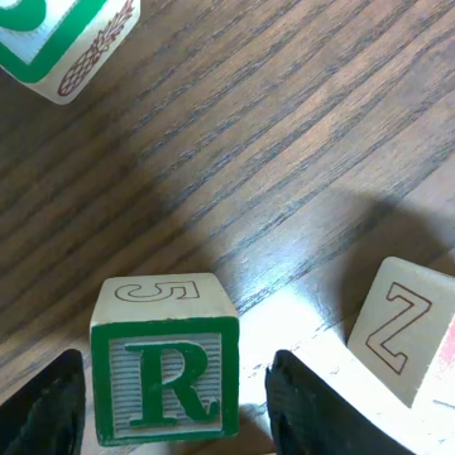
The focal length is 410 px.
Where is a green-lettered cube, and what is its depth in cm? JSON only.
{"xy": [164, 322], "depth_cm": 8.0}
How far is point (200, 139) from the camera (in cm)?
10.4
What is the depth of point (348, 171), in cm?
10.8
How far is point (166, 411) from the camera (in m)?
0.083
